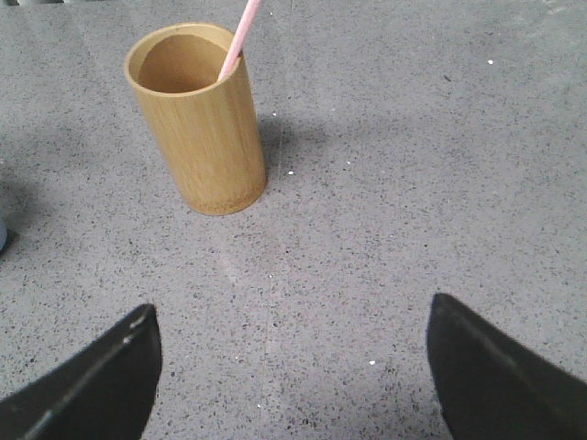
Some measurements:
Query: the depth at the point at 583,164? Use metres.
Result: Maybe 0.389 metres.
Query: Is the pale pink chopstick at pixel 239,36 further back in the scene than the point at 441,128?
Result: nope
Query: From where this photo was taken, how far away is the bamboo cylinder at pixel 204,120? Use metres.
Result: It's 0.296 metres away.
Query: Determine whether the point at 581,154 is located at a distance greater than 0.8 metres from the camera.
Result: nope
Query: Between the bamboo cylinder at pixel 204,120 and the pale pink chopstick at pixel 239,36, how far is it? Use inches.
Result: Around 2.3 inches, point to point.
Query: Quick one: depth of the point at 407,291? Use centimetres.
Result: Approximately 33.1 centimetres.
